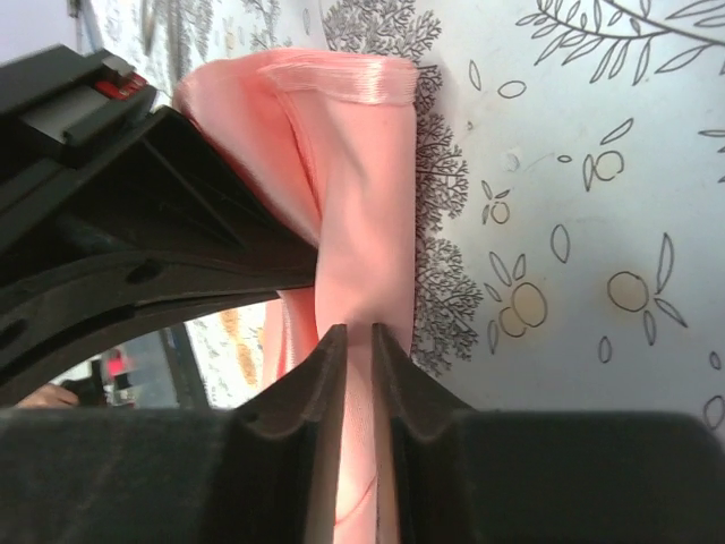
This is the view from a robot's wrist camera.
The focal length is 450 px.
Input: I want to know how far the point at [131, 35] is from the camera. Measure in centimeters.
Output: 38.3 cm
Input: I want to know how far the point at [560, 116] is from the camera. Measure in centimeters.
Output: 9.8 cm
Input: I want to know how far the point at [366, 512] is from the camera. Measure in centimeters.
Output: 17.0 cm
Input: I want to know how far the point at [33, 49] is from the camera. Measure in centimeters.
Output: 61.7 cm
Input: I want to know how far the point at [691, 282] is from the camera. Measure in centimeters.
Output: 8.3 cm
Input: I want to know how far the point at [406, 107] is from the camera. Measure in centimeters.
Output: 12.4 cm
